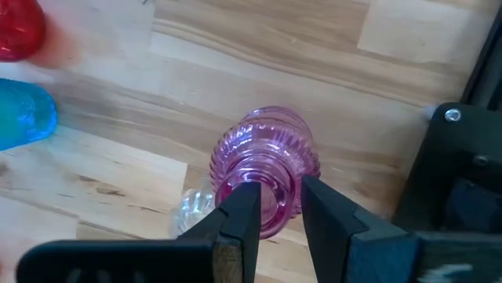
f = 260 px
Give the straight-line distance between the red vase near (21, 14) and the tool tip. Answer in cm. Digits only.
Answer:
25.7
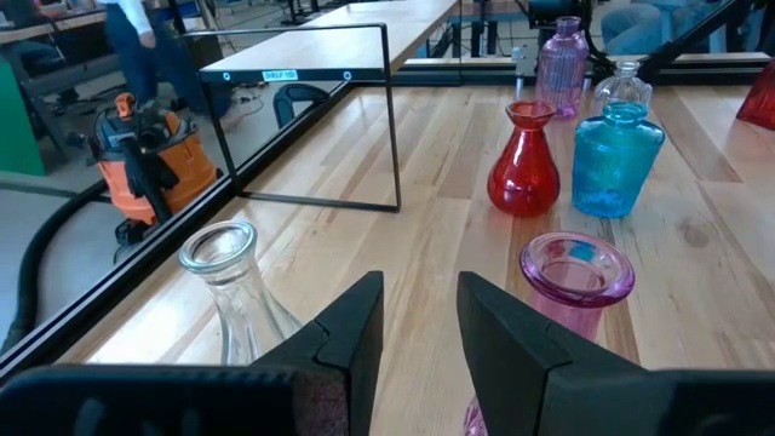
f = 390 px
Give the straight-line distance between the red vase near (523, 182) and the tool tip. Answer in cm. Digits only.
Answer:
28.6
